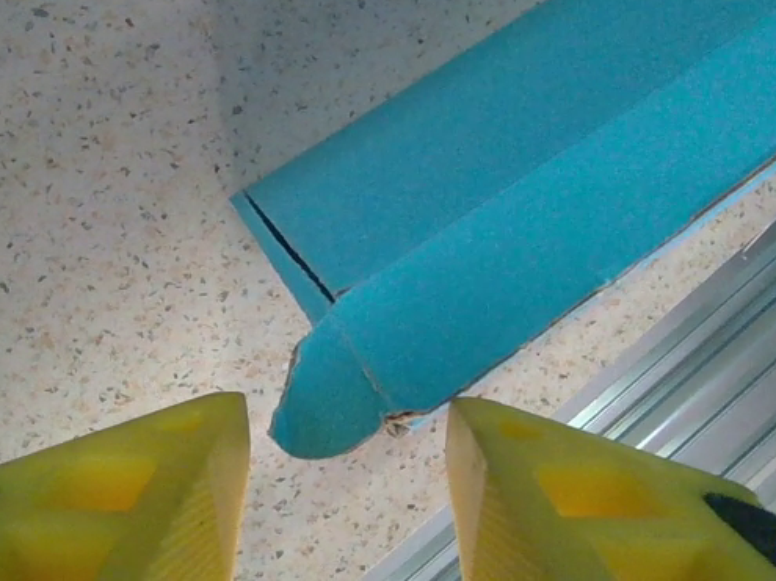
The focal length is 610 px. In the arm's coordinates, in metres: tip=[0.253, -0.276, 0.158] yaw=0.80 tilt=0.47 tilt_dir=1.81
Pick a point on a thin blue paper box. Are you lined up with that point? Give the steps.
Thin blue paper box: at (643, 111)
Going straight down, the gripper lands at: (322, 387)
Error right in the image ≈ 0.065 m
Error up in the image ≈ 0.051 m
Image right, in the arm's axes = (cos(yaw), sin(yaw)) = (cos(0.80), sin(0.80)) = (0.697, 0.717)
Image up, in the arm's axes = (-sin(yaw), cos(yaw)) = (-0.717, 0.697)
Move = error right * image right + error up * image up = 0.065 * (0.697, 0.717) + 0.051 * (-0.717, 0.697) = (0.009, 0.082) m
Goal = tip + move = (0.253, -0.276) + (0.009, 0.082) = (0.262, -0.194) m
Distance to move = sqrt(0.009^2 + 0.082^2) = 0.082 m
Lined up (within 0.02 m)? 0.082 >= 0.02, so no
